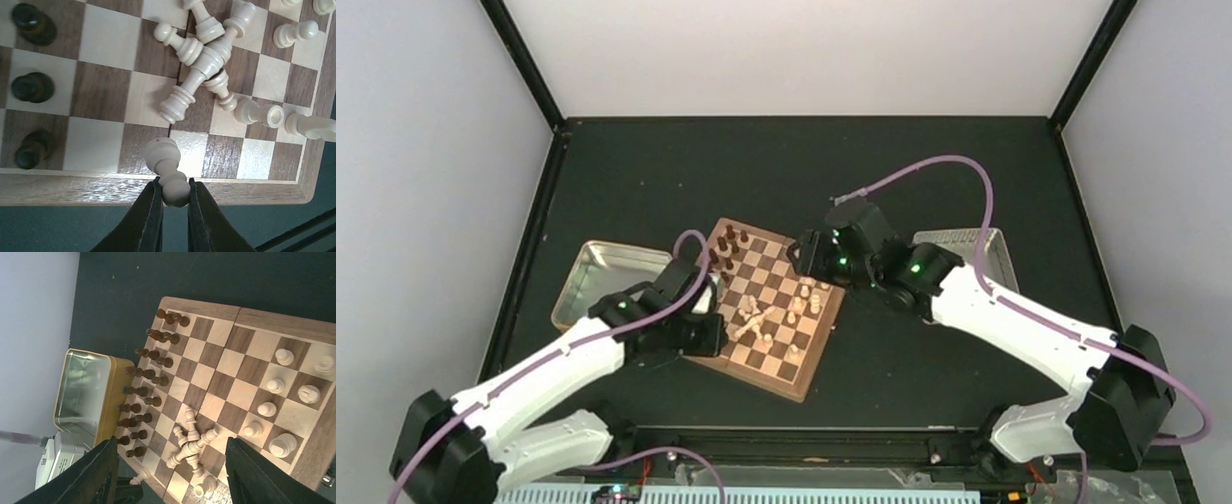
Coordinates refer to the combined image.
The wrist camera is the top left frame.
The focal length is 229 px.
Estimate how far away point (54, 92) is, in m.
0.120
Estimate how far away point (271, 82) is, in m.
0.167
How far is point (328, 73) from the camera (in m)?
0.187
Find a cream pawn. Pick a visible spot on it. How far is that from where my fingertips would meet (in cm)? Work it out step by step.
Where the fingertips would meet: pixel (176, 192), depth: about 9.6 cm
Cream pawn: pixel (164, 155), depth: about 9.4 cm
Forward = object depth - fingertip depth = 9.4 - 9.6 = -0.2 cm
Right of the fingertips: about -0.5 cm
Down from the fingertips: about -1.6 cm
Total distance = sqrt(forward^2 + right^2 + down^2) = sqrt((-0.2)^2 + (-0.5)^2 + (-1.6)^2) = 1.7 cm
